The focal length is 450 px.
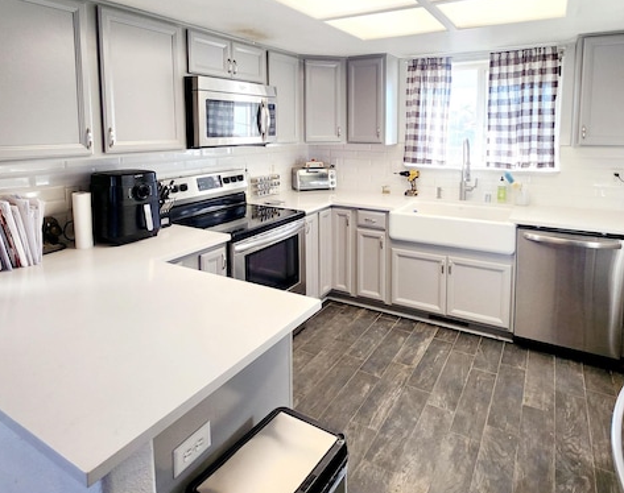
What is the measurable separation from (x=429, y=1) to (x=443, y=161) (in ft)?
6.17

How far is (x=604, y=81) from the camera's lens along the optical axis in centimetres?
281

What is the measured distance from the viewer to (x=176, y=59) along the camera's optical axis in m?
2.56

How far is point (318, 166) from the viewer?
413cm

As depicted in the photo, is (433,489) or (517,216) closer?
(433,489)

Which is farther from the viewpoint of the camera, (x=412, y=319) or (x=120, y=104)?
(x=412, y=319)

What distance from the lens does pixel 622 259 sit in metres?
2.67

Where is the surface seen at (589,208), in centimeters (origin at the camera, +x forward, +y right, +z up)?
(324, 207, 28)

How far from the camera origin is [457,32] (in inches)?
108

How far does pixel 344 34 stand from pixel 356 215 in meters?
1.40

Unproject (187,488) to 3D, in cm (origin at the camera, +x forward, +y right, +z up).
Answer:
(116, -30, -59)

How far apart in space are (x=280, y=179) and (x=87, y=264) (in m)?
2.26

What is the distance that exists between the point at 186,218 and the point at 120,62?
1042 mm

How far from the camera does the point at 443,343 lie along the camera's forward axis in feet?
10.6

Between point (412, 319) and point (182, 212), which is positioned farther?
point (412, 319)

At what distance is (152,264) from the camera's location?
2058 mm

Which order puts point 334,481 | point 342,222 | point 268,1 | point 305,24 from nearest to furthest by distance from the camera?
1. point 334,481
2. point 268,1
3. point 305,24
4. point 342,222

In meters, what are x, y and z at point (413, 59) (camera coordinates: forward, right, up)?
(3.76, 0.89, 1.63)

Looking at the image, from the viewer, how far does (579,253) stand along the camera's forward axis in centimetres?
277

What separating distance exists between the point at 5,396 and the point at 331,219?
2839 millimetres

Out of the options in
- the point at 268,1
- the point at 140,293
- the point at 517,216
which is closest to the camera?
the point at 140,293

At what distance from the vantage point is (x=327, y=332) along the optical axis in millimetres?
3397

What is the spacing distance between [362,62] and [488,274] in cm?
204
